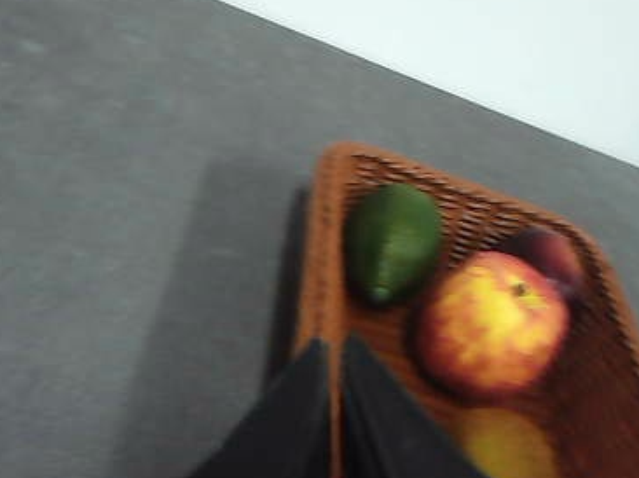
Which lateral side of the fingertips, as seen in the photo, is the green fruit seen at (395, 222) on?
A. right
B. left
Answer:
A
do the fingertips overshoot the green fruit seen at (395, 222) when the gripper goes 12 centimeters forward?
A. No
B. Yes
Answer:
A
